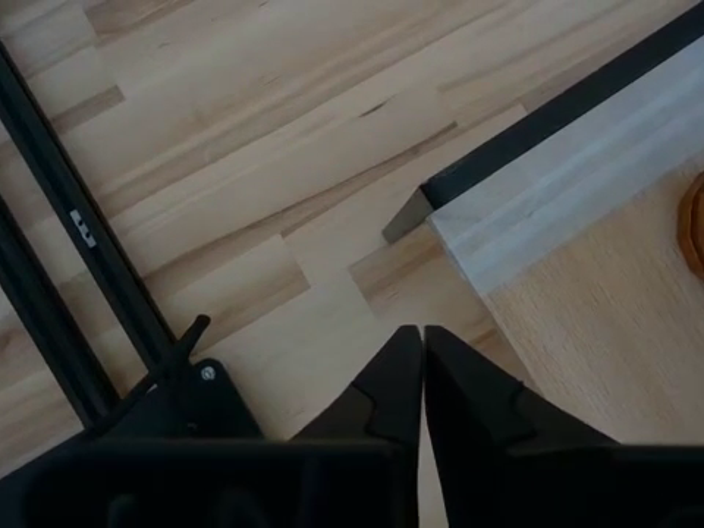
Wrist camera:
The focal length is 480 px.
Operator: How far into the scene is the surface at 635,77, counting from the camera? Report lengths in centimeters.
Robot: It's roughly 17.5 centimeters from the lens.
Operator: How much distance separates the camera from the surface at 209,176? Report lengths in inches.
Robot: 13.8 inches or so.
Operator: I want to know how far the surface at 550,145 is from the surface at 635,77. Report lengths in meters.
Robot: Just about 0.042 meters.
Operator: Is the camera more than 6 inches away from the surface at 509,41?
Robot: yes
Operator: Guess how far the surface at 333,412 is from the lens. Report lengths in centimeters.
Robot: 6.6 centimeters or so.
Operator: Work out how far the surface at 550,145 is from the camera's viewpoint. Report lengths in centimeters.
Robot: Depth: 20.6 centimeters.
